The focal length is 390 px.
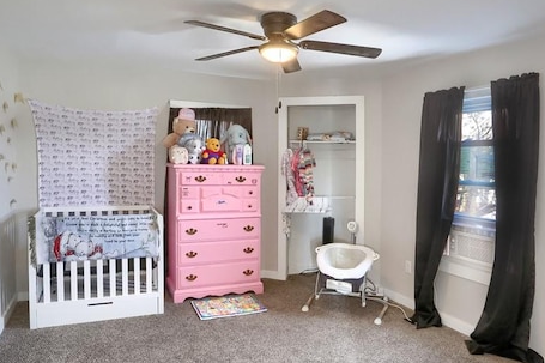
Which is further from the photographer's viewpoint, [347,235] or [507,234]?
[347,235]

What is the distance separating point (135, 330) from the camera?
2.95 meters

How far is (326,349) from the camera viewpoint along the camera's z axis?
9.07 feet

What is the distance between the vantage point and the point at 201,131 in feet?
12.8

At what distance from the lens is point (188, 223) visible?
11.6 ft

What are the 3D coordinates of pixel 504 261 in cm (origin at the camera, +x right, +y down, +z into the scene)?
(159, 55, 274)

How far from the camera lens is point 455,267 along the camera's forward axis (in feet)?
10.5

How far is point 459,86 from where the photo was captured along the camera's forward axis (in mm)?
3092

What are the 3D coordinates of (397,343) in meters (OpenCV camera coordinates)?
(0.91, 1.18, 2.91)

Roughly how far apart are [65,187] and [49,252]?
826mm

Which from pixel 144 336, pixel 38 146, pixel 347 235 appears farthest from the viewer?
pixel 347 235

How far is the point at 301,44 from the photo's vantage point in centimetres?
226

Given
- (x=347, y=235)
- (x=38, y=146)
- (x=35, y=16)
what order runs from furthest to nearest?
(x=347, y=235) → (x=38, y=146) → (x=35, y=16)

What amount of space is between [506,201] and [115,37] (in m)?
2.96

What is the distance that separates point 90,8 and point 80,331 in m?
2.28

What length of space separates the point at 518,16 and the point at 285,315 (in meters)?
2.69

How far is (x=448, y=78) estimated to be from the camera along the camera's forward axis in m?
3.19

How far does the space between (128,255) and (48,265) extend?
23.3 inches

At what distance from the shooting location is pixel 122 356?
101 inches

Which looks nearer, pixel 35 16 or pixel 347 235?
pixel 35 16

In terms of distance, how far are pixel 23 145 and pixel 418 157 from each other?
3529mm

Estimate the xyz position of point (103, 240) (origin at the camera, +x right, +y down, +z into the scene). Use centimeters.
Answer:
(-136, 47, 307)

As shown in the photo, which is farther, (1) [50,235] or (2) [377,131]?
(2) [377,131]
